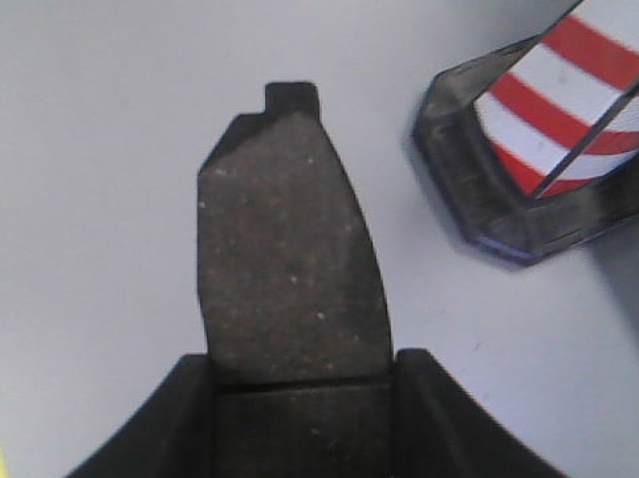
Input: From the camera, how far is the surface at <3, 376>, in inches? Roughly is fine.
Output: approx. 40 inches
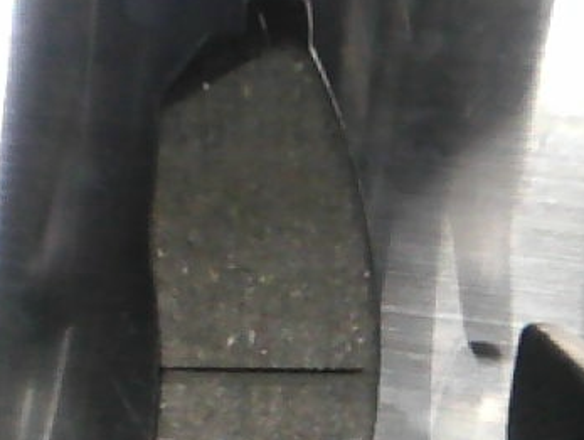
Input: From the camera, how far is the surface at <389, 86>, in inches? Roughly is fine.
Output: approx. 6 inches
